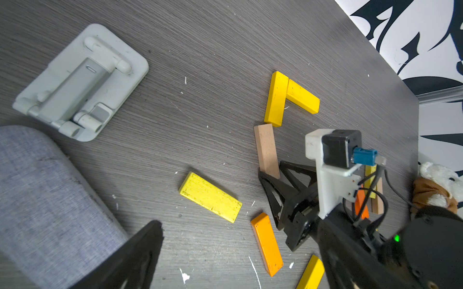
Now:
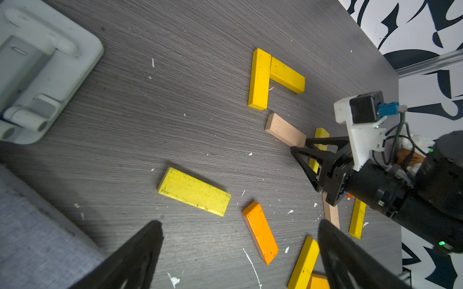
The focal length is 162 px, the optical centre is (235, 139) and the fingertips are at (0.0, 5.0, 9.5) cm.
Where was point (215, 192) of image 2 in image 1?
[228, 199]
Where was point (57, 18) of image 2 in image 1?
[118, 44]
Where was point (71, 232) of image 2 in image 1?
[110, 218]
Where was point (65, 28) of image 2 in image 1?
[123, 51]
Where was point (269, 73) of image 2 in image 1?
[285, 93]
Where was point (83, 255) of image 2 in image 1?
[117, 239]
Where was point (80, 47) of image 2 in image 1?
[133, 67]
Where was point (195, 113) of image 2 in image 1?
[216, 126]
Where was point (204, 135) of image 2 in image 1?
[222, 146]
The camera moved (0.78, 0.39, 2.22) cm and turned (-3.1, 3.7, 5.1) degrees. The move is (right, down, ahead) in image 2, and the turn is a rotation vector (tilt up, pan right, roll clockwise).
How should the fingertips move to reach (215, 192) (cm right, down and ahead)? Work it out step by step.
Same point in image 1: (228, 199)
Lens distortion: small
Corrected for the turn = (228, 199) rotated by (3.1, -3.7, -5.1) degrees = (223, 190)
Shift in x = 223 - 215 = 8 px, too small to triangulate
Depth by eye: about 20.7 cm
Right of the camera: about -2.5 cm
Down from the camera: about 6.4 cm
Offset = (right, down, depth) - fingertips = (-2.5, 6.4, 20.7) - (0.0, 5.0, 9.5) = (-2.5, 1.4, 11.2) cm
Between the fingers? no
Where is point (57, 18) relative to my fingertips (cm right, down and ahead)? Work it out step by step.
Same point in image 1: (118, 44)
Lens distortion: small
Corrected for the turn = (118, 44) rotated by (3.1, -3.7, -5.1) degrees = (88, 39)
Shift in x = 88 - 57 = 31 px
Pixels from centre = 88 - 235 = -147 px
Depth = (focal length * move right - pixels from centre * move ahead) / shift = (162 * 0.78 - (-147) * 2.22) / 31 = (126.36 - (-326.34)) / 31 = 452.7 / 31 = 14.6 cm
Right of the camera: about -16.2 cm
Down from the camera: about -10.2 cm
Offset = (right, down, depth) - fingertips = (-16.2, -10.2, 14.6) - (0.0, 5.0, 9.5) = (-16.2, -15.2, 5.1) cm
Between the fingers? no
